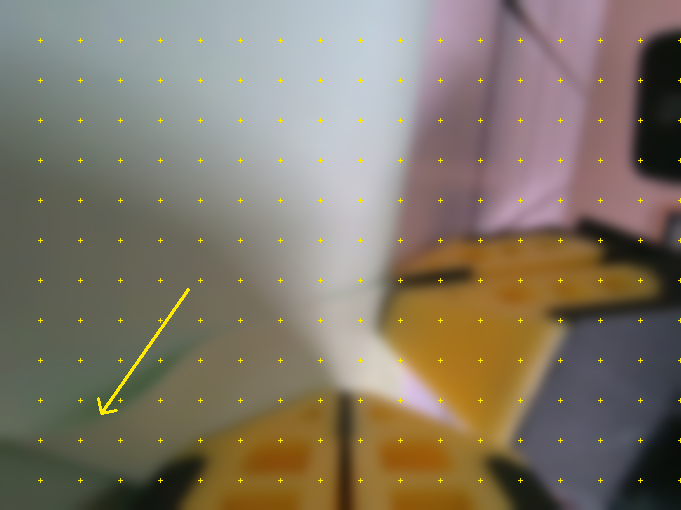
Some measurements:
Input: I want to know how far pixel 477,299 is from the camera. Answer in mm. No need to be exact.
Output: ~98 millimetres.
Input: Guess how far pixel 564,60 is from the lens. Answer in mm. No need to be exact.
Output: ~297 millimetres.
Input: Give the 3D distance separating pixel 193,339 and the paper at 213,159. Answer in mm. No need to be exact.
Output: ~28 millimetres.
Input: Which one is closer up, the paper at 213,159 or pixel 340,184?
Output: The paper at 213,159.
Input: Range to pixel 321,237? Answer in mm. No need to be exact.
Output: ~89 millimetres.
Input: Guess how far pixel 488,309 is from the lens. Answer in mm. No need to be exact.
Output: ~91 millimetres.
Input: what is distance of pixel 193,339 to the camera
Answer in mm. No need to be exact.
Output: ~65 millimetres.
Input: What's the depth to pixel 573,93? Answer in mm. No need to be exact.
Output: ~370 millimetres.
